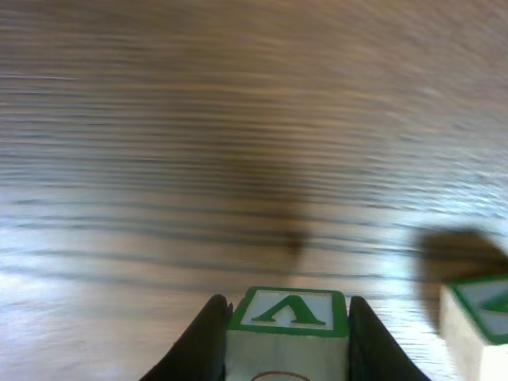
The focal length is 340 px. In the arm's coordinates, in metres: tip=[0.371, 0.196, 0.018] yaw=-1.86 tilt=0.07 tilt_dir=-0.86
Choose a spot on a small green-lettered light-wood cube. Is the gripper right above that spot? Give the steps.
Small green-lettered light-wood cube: pixel (287, 328)
Going straight down, the gripper lands at: (285, 315)
Gap right in the picture ≈ 0.000 m
Gap up in the picture ≈ 0.009 m, ignoring height (the point only appears below the landing spot because of the viewpoint)
Picture right, in the arm's axes = (cos(yaw), sin(yaw)) = (cos(-1.86), sin(-1.86)) = (-0.285, -0.958)
Picture up, in the arm's axes = (-sin(yaw), cos(yaw)) = (0.958, -0.285)
Move = gap right · picture right + gap up · picture up = 0.000 · (-0.285, -0.958) + 0.009 · (0.958, -0.285) = (0.009, -0.003) m
Target = tip + move = (0.371, 0.196) + (0.009, -0.003) = (0.380, 0.193) m
Length of the move = √(0.009² + (-0.003)²) = 0.009 m
Lined up (within 0.02 m)? 0.009 < 0.02, so yes
